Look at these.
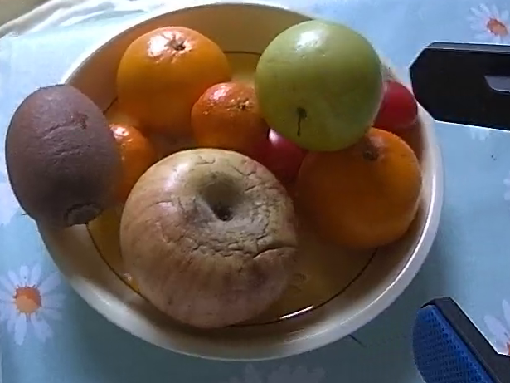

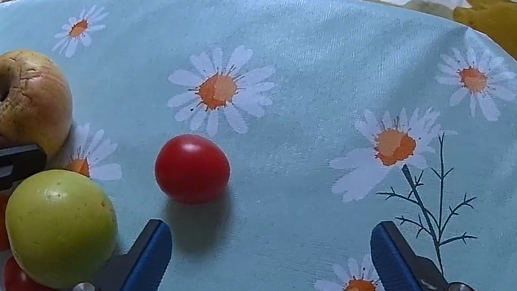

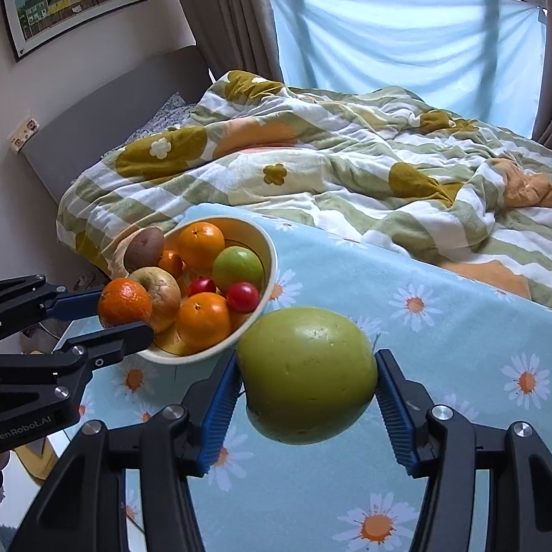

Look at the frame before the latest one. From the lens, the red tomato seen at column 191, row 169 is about 12.9 cm away.
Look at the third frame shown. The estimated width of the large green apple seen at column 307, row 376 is 4.7 cm.
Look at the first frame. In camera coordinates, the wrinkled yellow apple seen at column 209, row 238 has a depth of 17.5 cm.
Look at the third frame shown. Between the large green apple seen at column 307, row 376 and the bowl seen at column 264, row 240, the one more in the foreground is the large green apple.
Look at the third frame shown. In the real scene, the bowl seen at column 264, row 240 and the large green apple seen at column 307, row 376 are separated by 24.3 cm, point to point.
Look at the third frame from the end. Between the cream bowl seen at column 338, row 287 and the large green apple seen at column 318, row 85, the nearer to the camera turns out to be the large green apple.
